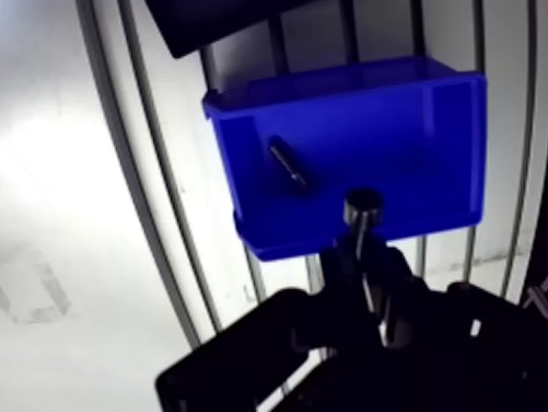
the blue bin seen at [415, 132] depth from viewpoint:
11.9 inches
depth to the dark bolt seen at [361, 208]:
6.2 inches
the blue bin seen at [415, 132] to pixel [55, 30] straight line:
10.8 inches
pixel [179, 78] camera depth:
11.1 inches
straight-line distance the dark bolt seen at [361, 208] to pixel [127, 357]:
13.9 inches
